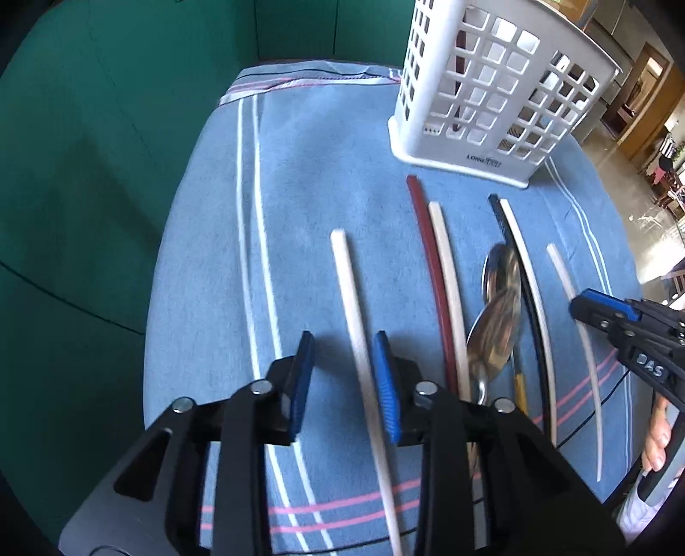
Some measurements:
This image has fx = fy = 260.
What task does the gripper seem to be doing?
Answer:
Picking up a chopstick
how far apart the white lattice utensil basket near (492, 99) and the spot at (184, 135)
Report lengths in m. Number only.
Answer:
0.780
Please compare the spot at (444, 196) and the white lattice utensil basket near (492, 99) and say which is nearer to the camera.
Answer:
white lattice utensil basket near (492, 99)
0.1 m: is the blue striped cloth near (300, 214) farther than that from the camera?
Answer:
Yes
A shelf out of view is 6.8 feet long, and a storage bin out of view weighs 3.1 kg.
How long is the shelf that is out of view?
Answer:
6.8 feet
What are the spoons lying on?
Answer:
The spoons are lying on a blue striped cloth.
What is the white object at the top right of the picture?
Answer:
A slotted plastic basket
